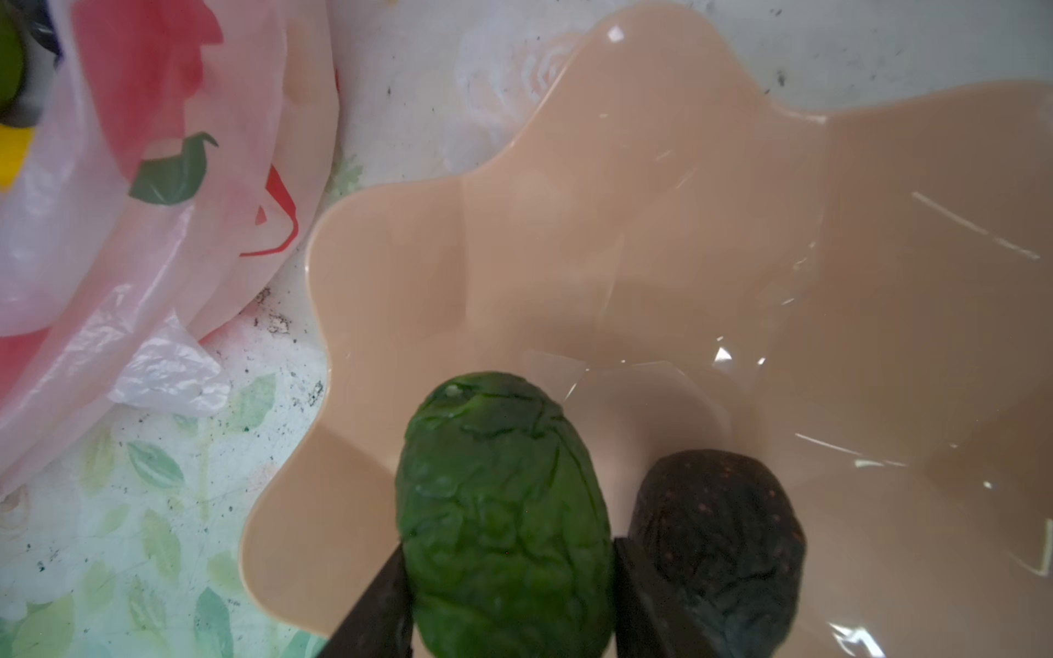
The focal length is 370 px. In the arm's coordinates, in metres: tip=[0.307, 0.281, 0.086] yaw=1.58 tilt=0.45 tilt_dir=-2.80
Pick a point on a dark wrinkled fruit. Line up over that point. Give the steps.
Dark wrinkled fruit: at (723, 542)
Going straight down, the gripper lands at: (511, 559)
Gap right in the image ≈ 0.060 m
Gap up in the image ≈ -0.004 m
Image right, in the arm's axes = (cos(yaw), sin(yaw)) = (cos(1.58), sin(1.58)) = (-0.009, 1.000)
Image up, in the arm's axes = (-sin(yaw), cos(yaw)) = (-1.000, -0.009)
Move = gap right × image right + gap up × image up = 0.060 × (-0.009, 1.000) + (-0.004) × (-1.000, -0.009) = (0.003, 0.060) m
Goal = tip + move = (0.307, 0.281) + (0.003, 0.060) = (0.310, 0.341) m
Length of the move = √(0.003² + 0.060²) = 0.060 m
Lined up before moving (within 0.02 m)? 0.060 ≥ 0.02, so no
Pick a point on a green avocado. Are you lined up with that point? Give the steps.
Green avocado: at (500, 501)
Going straight down, the gripper lands at: (511, 559)
Gap right in the image ≈ 0.001 m
Gap up in the image ≈ 0.022 m
Image right, in the arm's axes = (cos(yaw), sin(yaw)) = (cos(1.58), sin(1.58)) = (-0.009, 1.000)
Image up, in the arm's axes = (-sin(yaw), cos(yaw)) = (-1.000, -0.009)
Move = gap right × image right + gap up × image up = 0.001 × (-0.009, 1.000) + 0.022 × (-1.000, -0.009) = (-0.022, 0.001) m
Goal = tip + move = (0.307, 0.281) + (-0.022, 0.001) = (0.285, 0.282) m
Length of the move = √((-0.022)² + 0.001²) = 0.022 m
Lined up (within 0.02 m)? 0.022 ≥ 0.02, so no
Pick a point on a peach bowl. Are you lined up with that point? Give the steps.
Peach bowl: at (570, 256)
Going straight down, the gripper lands at: (511, 559)
Gap right in the image ≈ 0.015 m
Gap up in the image ≈ 0.080 m
Image right, in the arm's axes = (cos(yaw), sin(yaw)) = (cos(1.58), sin(1.58)) = (-0.009, 1.000)
Image up, in the arm's axes = (-sin(yaw), cos(yaw)) = (-1.000, -0.009)
Move = gap right × image right + gap up × image up = 0.015 × (-0.009, 1.000) + 0.080 × (-1.000, -0.009) = (-0.080, 0.014) m
Goal = tip + move = (0.307, 0.281) + (-0.080, 0.014) = (0.227, 0.295) m
Length of the move = √((-0.080)² + 0.014²) = 0.081 m
Lined up (within 0.02 m)? 0.081 ≥ 0.02, so no
